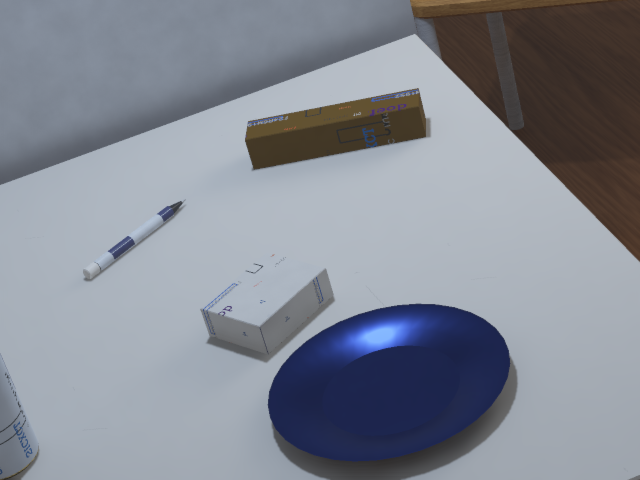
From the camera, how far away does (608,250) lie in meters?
1.509

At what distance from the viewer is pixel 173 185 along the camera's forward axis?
181.3 centimetres

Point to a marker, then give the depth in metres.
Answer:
[131, 240], 1.715 metres

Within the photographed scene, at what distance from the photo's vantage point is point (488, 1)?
249.2 centimetres

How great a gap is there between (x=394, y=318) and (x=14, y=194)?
59.7cm

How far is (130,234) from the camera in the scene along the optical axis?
5.645ft

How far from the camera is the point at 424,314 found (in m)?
1.470

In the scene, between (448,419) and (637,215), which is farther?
(637,215)

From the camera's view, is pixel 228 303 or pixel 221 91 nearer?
pixel 228 303

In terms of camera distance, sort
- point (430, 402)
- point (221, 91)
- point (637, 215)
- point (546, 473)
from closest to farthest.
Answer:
point (546, 473)
point (430, 402)
point (221, 91)
point (637, 215)

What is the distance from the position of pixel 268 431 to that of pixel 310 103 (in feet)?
1.928

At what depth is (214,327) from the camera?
1534 mm

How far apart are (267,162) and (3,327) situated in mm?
342

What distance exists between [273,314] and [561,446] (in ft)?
1.044

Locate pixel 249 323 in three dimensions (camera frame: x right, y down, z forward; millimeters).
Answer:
(-64, 76, 1492)

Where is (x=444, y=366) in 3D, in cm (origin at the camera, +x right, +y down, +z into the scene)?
(10.7, 10.9, 141.6)

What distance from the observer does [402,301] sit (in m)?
1.520

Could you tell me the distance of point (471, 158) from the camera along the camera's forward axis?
5.599 feet
